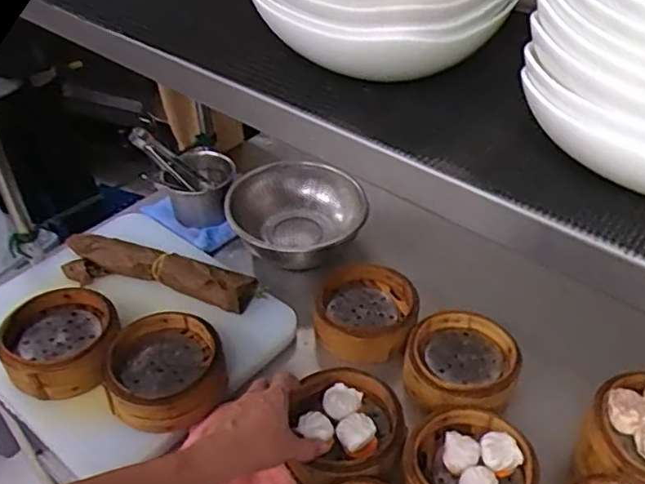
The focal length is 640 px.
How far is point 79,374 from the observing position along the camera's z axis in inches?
31.04

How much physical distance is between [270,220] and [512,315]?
1.439 ft

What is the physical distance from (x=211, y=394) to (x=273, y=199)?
16.52 inches

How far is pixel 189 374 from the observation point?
798 millimetres

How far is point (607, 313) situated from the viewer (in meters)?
1.033

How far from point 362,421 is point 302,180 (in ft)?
1.563

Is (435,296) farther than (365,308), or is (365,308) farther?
(435,296)

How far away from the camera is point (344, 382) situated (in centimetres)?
79.6

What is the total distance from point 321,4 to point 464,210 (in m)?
0.674

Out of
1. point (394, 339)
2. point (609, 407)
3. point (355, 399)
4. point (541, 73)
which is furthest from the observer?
point (394, 339)

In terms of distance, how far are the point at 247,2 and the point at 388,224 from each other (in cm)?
61.7

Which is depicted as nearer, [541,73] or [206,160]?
[541,73]

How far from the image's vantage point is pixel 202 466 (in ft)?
1.930

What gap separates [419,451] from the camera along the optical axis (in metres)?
0.754

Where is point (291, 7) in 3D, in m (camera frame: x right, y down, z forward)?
(-0.019, -0.145, 0.399)

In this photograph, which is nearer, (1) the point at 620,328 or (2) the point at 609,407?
(2) the point at 609,407

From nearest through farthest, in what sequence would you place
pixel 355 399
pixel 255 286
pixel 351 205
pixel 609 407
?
pixel 609 407 → pixel 355 399 → pixel 255 286 → pixel 351 205

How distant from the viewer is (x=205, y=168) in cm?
114.0

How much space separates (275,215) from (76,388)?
1.415ft

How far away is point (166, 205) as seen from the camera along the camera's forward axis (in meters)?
1.111

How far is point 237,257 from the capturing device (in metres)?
1.047

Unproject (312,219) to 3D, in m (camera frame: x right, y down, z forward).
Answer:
(-0.017, -0.039, 1.086)

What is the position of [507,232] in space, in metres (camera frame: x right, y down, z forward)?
(0.293, -0.015, 1.009)
